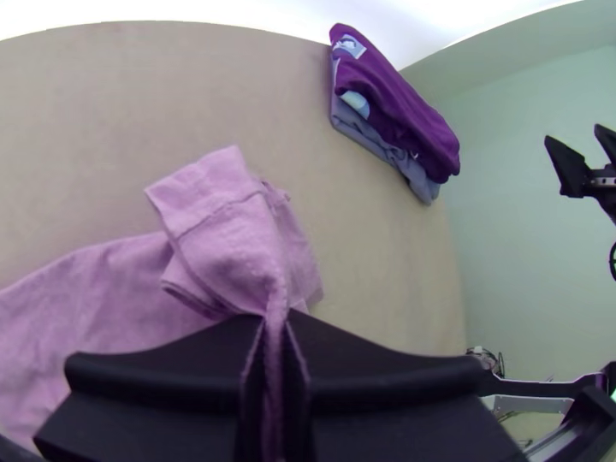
- Along the viewing direction, how far away is point [28, 165] in centimeters? Digits only.
= 14.7
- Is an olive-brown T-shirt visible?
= No.
- Find any t-shirt and give the pixel. (Use unknown if it's out of view.)
= [223, 232]
